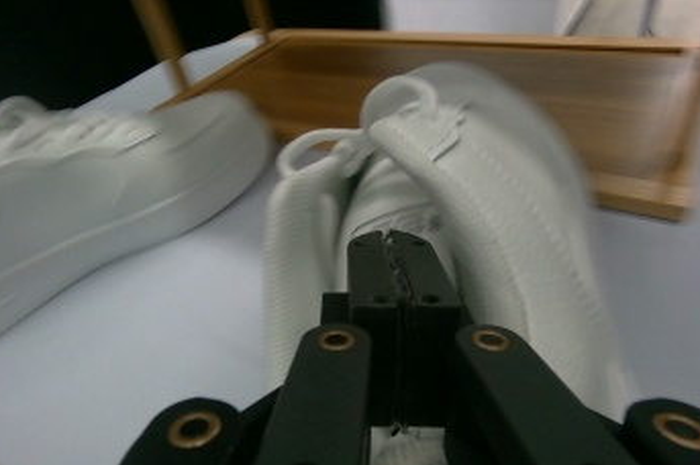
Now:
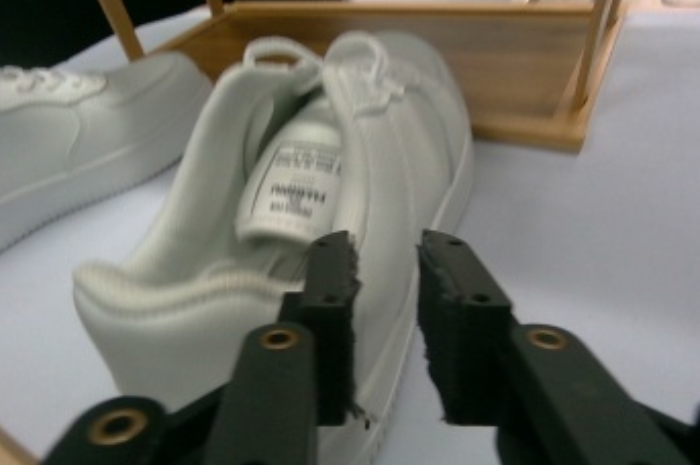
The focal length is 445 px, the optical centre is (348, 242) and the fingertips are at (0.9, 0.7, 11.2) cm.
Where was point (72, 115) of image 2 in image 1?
[122, 163]
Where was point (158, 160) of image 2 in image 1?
[208, 207]
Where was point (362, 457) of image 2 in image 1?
out of view
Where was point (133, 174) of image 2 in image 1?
[181, 222]
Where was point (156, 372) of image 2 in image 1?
out of view
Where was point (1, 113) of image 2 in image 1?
[51, 164]
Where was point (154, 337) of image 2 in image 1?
out of view
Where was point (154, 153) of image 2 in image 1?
[203, 200]
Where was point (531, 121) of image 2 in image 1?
[622, 180]
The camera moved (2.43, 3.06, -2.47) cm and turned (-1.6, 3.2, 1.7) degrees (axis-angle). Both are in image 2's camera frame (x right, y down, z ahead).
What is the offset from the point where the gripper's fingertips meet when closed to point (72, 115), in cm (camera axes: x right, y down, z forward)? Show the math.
Match in image 1: (122, 163)
Lens distortion: small
Corrected for the turn = (122, 163) rotated by (1.6, -3.2, -1.7) degrees = (86, 155)
Disparity in y = 155 - 115 = 40 px
Pixels from centre = 155 - 242 = -87 px
Depth = (focal length · move down - pixels from centre · move ahead) / disparity = (445 · 3.06 - (-87) · (-2.47)) / 40 = (1361.7 - 214.89) / 40 = 1146.81 / 40 = 28.7 cm
Right of the camera = (x - centre x) · depth / focal length = (72 - 348) · 28.7 / 445 = -17.8 cm
Down from the camera = (y - centre y) · depth / focal length = (115 - 242) · 28.7 / 445 = -8.2 cm
Offset = (right, down, depth) - fingertips = (-17.8, -8.2, 28.7) - (0.9, 0.7, 11.2) = (-18.7, -8.9, 17.5) cm
Would closing now pinch that exact spot? no
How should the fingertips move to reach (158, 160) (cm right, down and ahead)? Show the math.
Match in image 1: (208, 207)
Lens distortion: small
Corrected for the turn = (208, 207) rotated by (1.6, -3.2, -1.7) degrees = (179, 198)
Disparity in y = 198 - 160 = 38 px
Pixels from centre = 198 - 242 = -44 px
Depth = (focal length · move down - pixels from centre · move ahead) / disparity = (445 · 3.06 - (-44) · (-2.47)) / 38 = (1361.7 - 108.68) / 38 = 1253.02 / 38 = 33.0 cm
Right of the camera = (x - centre x) · depth / focal length = (158 - 348) · 33.0 / 445 = -14.1 cm
Down from the camera = (y - centre y) · depth / focal length = (160 - 242) · 33.0 / 445 = -6.1 cm
Offset = (right, down, depth) - fingertips = (-14.1, -6.1, 33.0) - (0.9, 0.7, 11.2) = (-15.0, -6.8, 21.8) cm
Would closing now pinch that exact spot? no
